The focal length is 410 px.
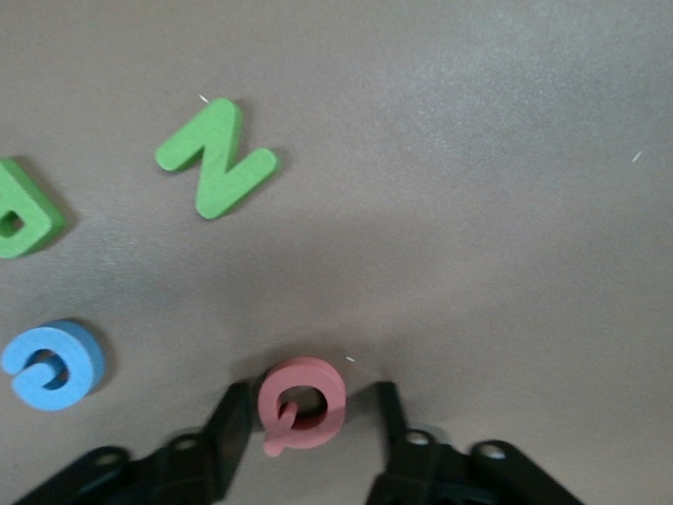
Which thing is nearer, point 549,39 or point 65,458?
point 549,39

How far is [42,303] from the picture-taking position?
14.9cm

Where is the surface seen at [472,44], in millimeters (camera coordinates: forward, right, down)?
(135, 45, -70)

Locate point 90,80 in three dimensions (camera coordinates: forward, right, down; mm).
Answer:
(137, -84, -59)

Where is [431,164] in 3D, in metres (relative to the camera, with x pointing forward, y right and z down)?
(0.141, 0.032, -0.031)

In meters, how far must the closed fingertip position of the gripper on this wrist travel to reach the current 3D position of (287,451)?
0.02

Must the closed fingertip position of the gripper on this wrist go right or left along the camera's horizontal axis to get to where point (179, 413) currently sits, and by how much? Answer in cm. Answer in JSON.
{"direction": "left", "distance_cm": 5.1}

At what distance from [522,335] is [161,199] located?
0.458ft

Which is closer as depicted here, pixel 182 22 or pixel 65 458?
pixel 182 22

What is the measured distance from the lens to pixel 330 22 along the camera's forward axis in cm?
13.4

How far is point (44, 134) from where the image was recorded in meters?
0.14

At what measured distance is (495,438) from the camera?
0.512 ft

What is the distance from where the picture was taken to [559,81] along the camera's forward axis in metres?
0.14

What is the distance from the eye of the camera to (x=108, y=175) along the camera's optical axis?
5.59 inches

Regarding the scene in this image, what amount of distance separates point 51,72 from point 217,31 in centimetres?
5.8

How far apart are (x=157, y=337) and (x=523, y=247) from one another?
13.8 centimetres

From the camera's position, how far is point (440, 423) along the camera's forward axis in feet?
0.51

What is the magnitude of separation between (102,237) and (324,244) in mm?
80

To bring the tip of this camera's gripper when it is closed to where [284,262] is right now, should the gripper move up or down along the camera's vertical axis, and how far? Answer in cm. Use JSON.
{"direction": "up", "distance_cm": 5.7}

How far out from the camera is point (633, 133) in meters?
0.14

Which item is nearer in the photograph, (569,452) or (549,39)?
(549,39)

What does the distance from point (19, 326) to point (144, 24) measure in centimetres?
11.8

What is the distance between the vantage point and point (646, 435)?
155 millimetres

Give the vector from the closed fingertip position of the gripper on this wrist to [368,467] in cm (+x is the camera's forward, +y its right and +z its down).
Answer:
(-0.5, 2.2, 2.4)

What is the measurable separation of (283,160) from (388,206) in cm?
4.0
